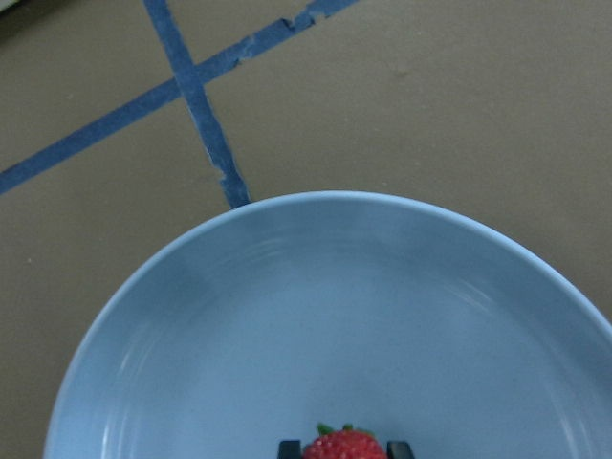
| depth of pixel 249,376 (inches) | 6.6 |
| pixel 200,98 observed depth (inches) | 7.4 |
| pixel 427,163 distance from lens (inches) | 6.6 |
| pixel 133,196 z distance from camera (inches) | 7.4 |
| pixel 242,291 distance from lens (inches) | 6.6 |
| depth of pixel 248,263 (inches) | 6.5 |
